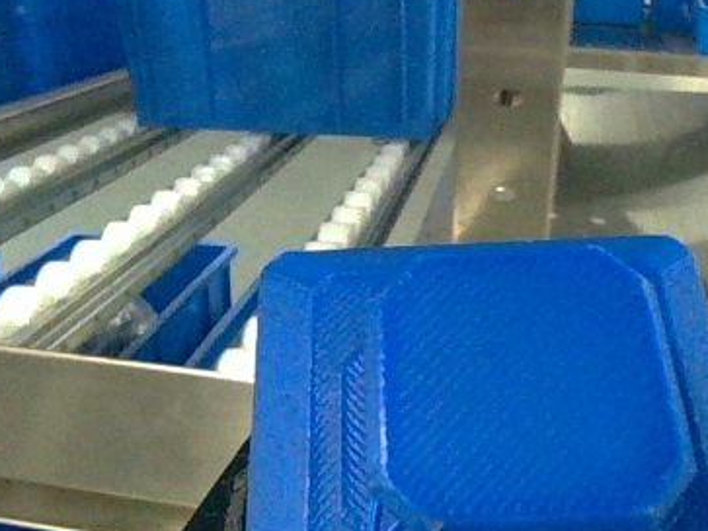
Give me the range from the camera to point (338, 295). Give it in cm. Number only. 7.1
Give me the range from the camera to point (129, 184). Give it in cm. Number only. 79.6
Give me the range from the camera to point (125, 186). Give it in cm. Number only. 80.7
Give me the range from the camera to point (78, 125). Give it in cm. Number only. 89.1
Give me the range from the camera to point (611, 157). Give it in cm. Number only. 82.6
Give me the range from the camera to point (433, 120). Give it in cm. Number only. 75.7
